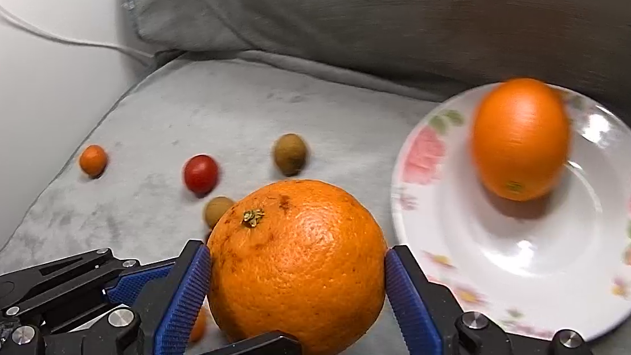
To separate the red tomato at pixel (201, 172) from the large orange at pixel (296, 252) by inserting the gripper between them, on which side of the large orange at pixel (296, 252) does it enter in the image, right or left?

left

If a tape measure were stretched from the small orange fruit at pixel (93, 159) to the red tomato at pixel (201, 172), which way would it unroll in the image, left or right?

right

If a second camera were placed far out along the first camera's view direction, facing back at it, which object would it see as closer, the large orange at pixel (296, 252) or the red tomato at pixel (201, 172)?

the red tomato

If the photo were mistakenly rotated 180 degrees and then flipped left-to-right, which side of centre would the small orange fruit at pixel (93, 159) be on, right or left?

left

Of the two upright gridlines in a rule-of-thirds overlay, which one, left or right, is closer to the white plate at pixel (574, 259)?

right

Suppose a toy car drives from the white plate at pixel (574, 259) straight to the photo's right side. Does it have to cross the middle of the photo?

no

